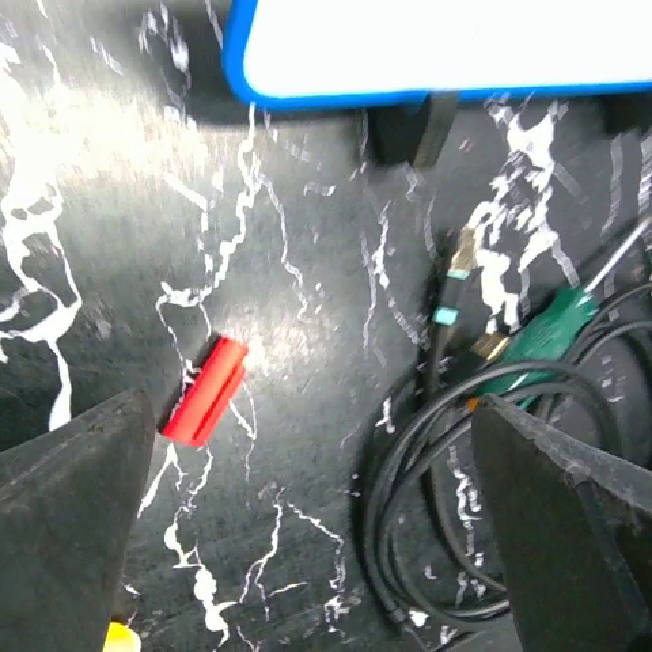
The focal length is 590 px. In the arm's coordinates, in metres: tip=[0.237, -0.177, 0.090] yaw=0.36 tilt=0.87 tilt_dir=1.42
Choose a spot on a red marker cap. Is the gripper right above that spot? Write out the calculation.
Red marker cap: pixel (200, 410)
Going straight down, the gripper lands at: (211, 356)
Error right in the picture ≈ -0.006 m
Error up in the picture ≈ -0.018 m
Picture right, in the arm's axes = (cos(yaw), sin(yaw)) = (cos(0.36), sin(0.36)) = (0.936, 0.352)
Picture up, in the arm's axes = (-sin(yaw), cos(yaw)) = (-0.352, 0.936)
Move = error right × picture right + error up × picture up = -0.006 × (0.936, 0.352) + (-0.018) × (-0.352, 0.936) = (0.001, -0.019) m
Target = tip + move = (0.237, -0.177) + (0.001, -0.019) = (0.238, -0.196) m
Length of the move = √(0.001² + (-0.019)²) = 0.019 m
Lined up (within 0.02 m)? 0.019 < 0.02, so yes
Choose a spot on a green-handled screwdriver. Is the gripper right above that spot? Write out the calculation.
Green-handled screwdriver: pixel (544, 340)
Going straight down, the gripper lands at: (211, 356)
Error right in the picture ≈ 0.155 m
Error up in the picture ≈ -0.004 m
Picture right, in the arm's axes = (cos(yaw), sin(yaw)) = (cos(0.36), sin(0.36)) = (0.936, 0.352)
Picture up, in the arm's axes = (-sin(yaw), cos(yaw)) = (-0.352, 0.936)
Move = error right × picture right + error up × picture up = 0.155 × (0.936, 0.352) + (-0.004) × (-0.352, 0.936) = (0.146, 0.051) m
Target = tip + move = (0.237, -0.177) + (0.146, 0.051) = (0.383, -0.126) m
Length of the move = √(0.146² + 0.051²) = 0.155 m
Lined up (within 0.02 m)? 0.155 ≥ 0.02, so no
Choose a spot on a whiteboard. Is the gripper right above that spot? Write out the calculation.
Whiteboard: pixel (315, 53)
Going straight down, the gripper lands at: (211, 356)
Error right in the picture ≈ 0.022 m
Error up in the picture ≈ 0.098 m
Picture right, in the arm's axes = (cos(yaw), sin(yaw)) = (cos(0.36), sin(0.36)) = (0.936, 0.352)
Picture up, in the arm's axes = (-sin(yaw), cos(yaw)) = (-0.352, 0.936)
Move = error right × picture right + error up × picture up = 0.022 × (0.936, 0.352) + 0.098 × (-0.352, 0.936) = (-0.014, 0.099) m
Target = tip + move = (0.237, -0.177) + (-0.014, 0.099) = (0.223, -0.078) m
Length of the move = √((-0.014)² + 0.099²) = 0.100 m
Lined up (within 0.02 m)? 0.100 ≥ 0.02, so no
